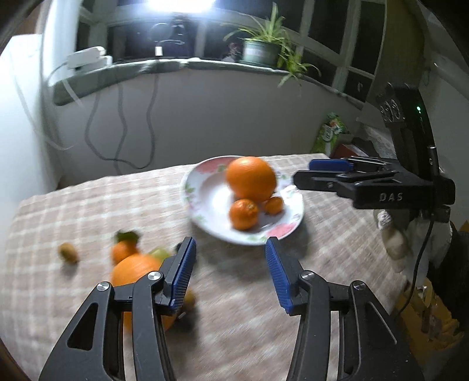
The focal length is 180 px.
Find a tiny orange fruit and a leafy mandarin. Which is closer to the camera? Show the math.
Tiny orange fruit: pixel (273, 205), depth: about 25.5 cm
Leafy mandarin: pixel (122, 252), depth: about 15.5 cm
Compare the depths: 15.5 < 25.5
Answer: leafy mandarin
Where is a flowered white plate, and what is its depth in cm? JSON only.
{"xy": [205, 202], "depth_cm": 25.3}
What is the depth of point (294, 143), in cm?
83.3
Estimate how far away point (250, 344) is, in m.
0.133
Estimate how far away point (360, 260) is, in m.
0.218
